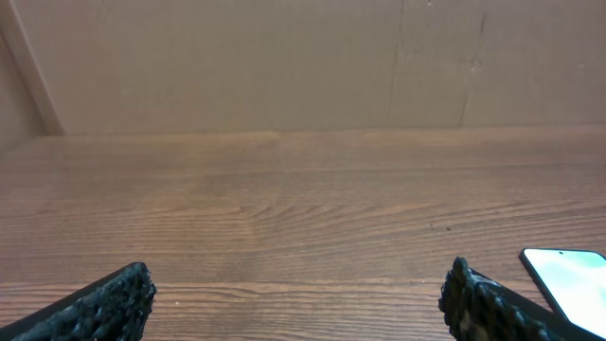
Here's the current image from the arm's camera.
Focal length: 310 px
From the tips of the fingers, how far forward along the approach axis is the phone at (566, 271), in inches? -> That'd be 6.0in.
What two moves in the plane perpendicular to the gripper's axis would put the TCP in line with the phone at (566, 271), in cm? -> The gripper should go 25.4cm to the right and 14.4cm down.
